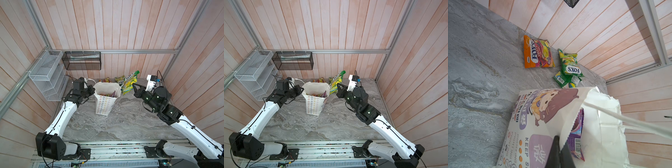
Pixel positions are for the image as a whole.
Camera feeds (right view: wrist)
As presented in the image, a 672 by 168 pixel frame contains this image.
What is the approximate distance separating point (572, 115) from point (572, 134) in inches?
7.44

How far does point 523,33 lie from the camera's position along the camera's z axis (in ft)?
1.386

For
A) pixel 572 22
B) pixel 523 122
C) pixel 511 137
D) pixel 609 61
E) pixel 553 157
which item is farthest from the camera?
pixel 609 61

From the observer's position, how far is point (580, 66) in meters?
0.647

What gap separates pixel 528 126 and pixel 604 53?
1.918 feet

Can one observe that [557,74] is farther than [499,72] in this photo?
Yes

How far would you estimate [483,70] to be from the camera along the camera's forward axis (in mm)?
289

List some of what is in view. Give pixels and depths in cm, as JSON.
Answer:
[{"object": "paper bag", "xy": [521, 131], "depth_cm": 15.5}, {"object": "orange packet", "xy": [537, 52], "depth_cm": 39.9}, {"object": "green packet", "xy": [571, 66], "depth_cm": 49.3}]

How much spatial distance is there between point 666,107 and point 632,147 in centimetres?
32.8

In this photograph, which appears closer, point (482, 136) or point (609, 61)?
point (482, 136)

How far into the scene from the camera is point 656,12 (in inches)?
13.20

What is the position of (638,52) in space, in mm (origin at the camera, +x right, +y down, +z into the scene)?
(475, -176, 574)

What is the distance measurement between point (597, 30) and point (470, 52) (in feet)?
1.603

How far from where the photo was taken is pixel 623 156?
0.207m

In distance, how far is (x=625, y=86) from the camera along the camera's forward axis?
775 mm

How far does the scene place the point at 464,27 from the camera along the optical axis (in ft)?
0.957

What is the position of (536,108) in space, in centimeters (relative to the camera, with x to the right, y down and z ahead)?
(-3.6, 3.4, 13.9)

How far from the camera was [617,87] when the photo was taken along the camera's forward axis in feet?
2.678
